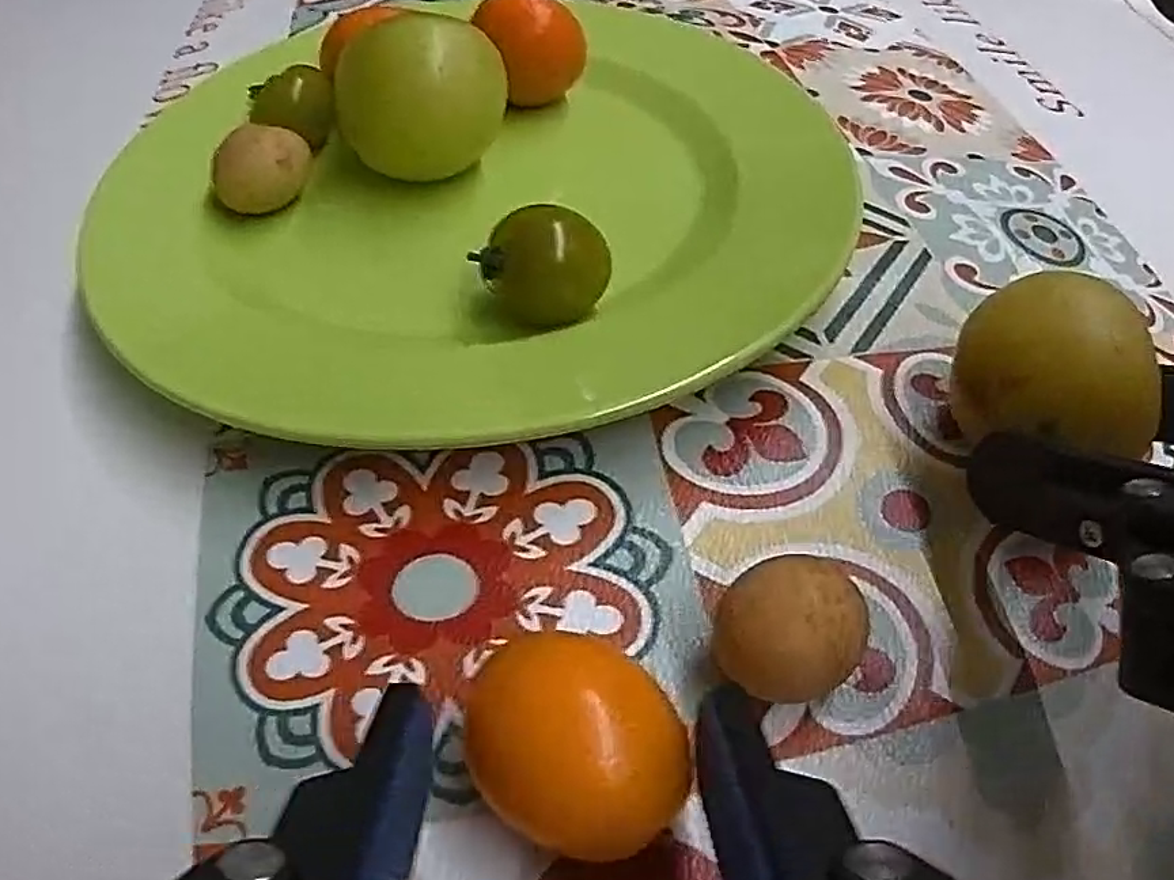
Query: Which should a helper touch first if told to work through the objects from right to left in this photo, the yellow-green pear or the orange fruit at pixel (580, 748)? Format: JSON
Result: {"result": "the yellow-green pear"}
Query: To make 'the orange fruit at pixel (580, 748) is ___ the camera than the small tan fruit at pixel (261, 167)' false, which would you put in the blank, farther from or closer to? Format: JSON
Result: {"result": "farther from"}
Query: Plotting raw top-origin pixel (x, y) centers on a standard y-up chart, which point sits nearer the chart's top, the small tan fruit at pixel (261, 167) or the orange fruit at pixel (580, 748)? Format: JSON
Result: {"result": "the orange fruit"}
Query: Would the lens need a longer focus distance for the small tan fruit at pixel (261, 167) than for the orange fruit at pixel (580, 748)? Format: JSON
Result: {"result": "yes"}
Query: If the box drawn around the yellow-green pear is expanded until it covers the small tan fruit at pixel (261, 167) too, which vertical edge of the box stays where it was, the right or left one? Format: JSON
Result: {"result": "right"}
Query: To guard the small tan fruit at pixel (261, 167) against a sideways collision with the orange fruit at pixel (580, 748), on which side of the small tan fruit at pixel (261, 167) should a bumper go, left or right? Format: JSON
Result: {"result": "right"}
